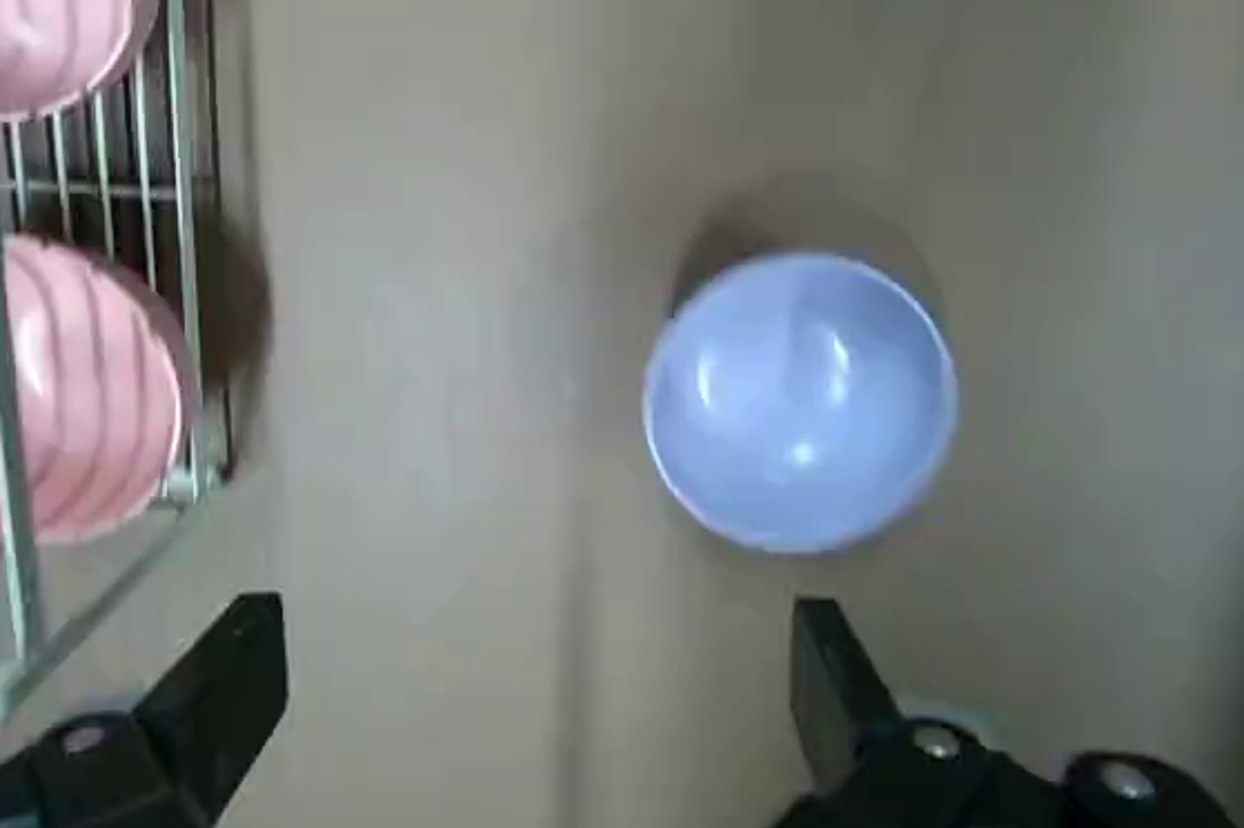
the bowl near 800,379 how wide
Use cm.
Roughly 13.8 centimeters.
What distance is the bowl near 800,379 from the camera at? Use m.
Roughly 0.418 meters.
